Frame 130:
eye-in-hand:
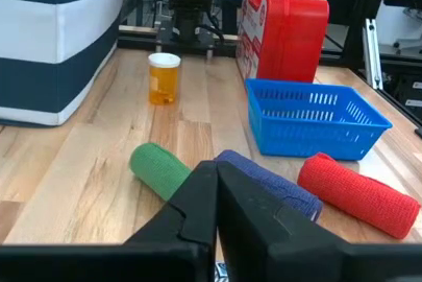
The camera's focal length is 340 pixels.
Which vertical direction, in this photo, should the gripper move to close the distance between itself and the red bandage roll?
down
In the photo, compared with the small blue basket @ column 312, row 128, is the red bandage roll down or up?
down
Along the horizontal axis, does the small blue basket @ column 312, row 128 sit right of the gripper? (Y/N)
Y
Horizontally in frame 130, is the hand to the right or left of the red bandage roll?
left
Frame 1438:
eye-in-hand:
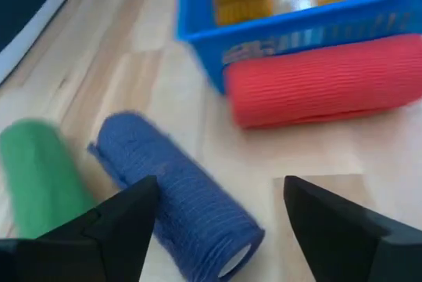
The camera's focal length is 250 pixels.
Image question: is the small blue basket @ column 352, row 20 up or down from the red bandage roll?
up
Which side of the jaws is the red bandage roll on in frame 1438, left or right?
right
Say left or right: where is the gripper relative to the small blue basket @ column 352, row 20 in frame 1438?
left
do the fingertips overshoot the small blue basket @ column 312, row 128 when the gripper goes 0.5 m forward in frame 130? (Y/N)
Y
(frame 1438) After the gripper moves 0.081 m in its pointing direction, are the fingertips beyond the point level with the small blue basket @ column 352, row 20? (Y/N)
Y
